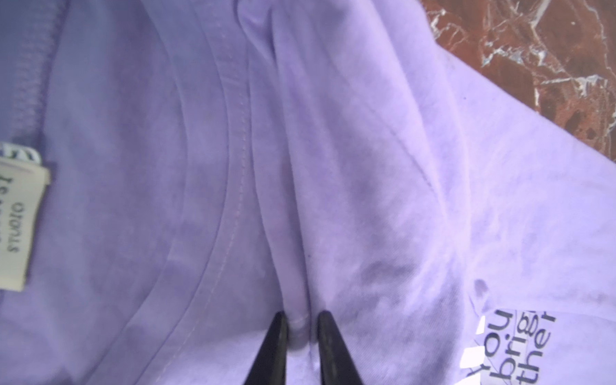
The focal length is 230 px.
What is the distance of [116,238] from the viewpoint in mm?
82

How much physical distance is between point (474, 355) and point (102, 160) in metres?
0.198

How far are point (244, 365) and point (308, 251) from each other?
0.055 metres

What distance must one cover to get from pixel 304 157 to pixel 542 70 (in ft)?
0.488

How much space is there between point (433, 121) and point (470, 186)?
4.2cm

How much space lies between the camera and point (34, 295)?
0.251ft

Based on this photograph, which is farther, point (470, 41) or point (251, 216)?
point (470, 41)

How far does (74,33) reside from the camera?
0.074 m

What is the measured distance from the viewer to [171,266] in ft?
0.287

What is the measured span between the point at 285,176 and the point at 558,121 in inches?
6.48

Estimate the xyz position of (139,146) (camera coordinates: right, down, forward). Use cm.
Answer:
(-6.0, -1.5, 8.1)

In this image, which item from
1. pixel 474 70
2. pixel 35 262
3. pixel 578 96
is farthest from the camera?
pixel 578 96

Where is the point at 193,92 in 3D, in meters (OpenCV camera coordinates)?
(-0.042, -0.034, 0.084)

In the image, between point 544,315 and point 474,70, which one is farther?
point 544,315

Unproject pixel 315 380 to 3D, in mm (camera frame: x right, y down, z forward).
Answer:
(3, 80, 105)

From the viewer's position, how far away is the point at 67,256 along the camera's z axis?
0.078 metres

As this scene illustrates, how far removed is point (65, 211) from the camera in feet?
0.252

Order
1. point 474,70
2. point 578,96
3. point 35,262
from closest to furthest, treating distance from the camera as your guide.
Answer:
point 35,262
point 474,70
point 578,96

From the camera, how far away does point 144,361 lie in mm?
88

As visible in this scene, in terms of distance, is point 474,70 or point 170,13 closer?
point 170,13

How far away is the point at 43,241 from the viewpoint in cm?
7.6

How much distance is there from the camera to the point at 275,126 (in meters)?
0.088

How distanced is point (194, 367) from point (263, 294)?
3.8cm
